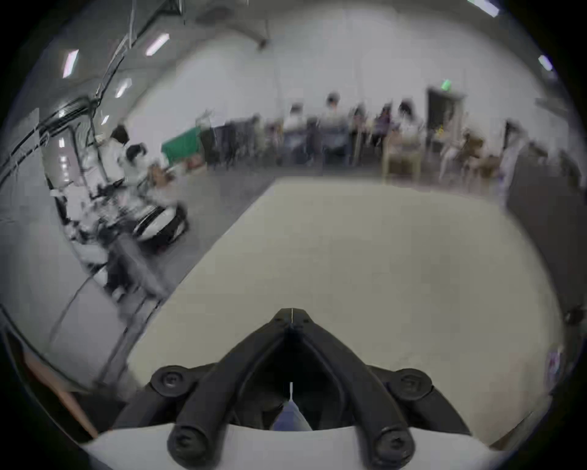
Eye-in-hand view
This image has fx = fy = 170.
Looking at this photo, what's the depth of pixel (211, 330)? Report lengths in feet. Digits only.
1.6

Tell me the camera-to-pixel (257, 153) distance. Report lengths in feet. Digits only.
11.7

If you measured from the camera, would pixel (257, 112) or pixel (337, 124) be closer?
pixel (337, 124)

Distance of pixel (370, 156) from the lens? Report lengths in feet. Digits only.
13.0

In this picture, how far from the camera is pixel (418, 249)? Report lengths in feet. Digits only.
2.0

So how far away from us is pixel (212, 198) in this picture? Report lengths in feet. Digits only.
10.5

